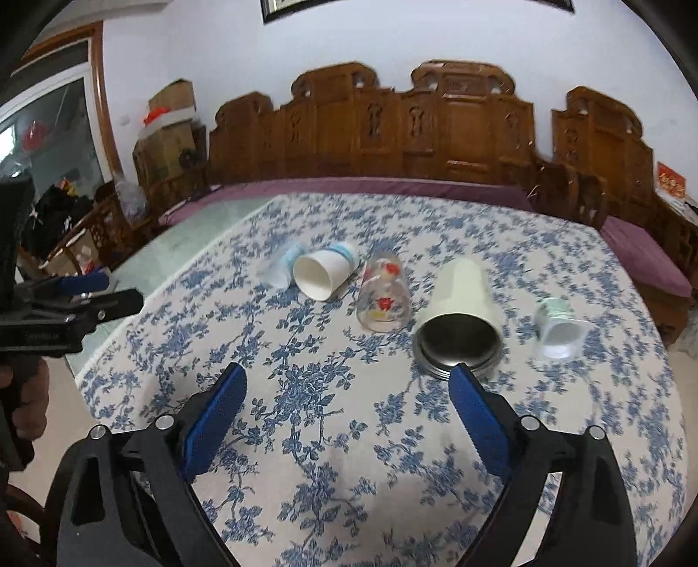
If the box drawn around the small white cup at <321, 272> is expanded until it covers the large cream steel-lined cup at <459, 327> too, which vertical edge of the box stays where it was, the right or left one? Answer: Left
If the large cream steel-lined cup at <459, 327> were in the middle of the frame, which direction, right or left, would the camera turn to put the small white cup at <321, 272> there instead? Answer: Left
